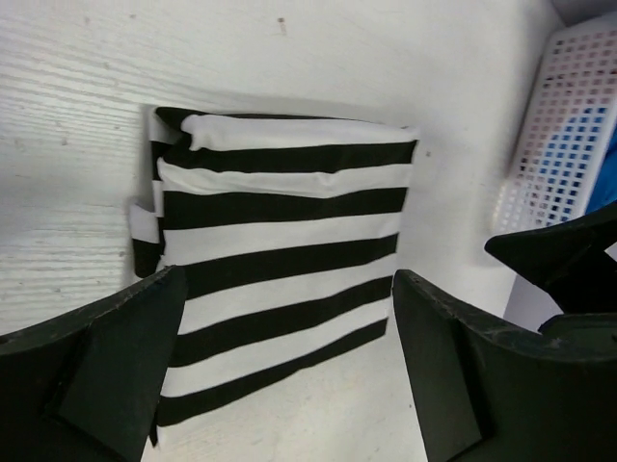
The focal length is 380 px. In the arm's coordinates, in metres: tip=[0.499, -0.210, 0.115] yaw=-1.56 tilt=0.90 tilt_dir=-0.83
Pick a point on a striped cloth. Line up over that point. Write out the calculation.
Striped cloth: at (277, 214)
Spot straight below the gripper: (195, 231)
Offset right in the picture ≈ 0.058 m
Offset up in the picture ≈ -0.002 m
Picture right, in the arm's axes = (cos(yaw), sin(yaw)) = (cos(-1.56), sin(-1.56)) = (0.011, -1.000)
Picture up, in the arm's axes = (-sin(yaw), cos(yaw)) = (1.000, 0.011)
Move = offset right × picture right + offset up × picture up = 0.058 × (0.011, -1.000) + (-0.002) × (1.000, 0.011) = (-0.001, -0.058) m
Target = tip + move = (0.499, -0.210) + (-0.001, -0.058) = (0.498, -0.268) m
Distance to move = √((-0.001)² + (-0.058)²) = 0.058 m
Lined up before moving (within 0.02 m)? 0.058 ≥ 0.02, so no
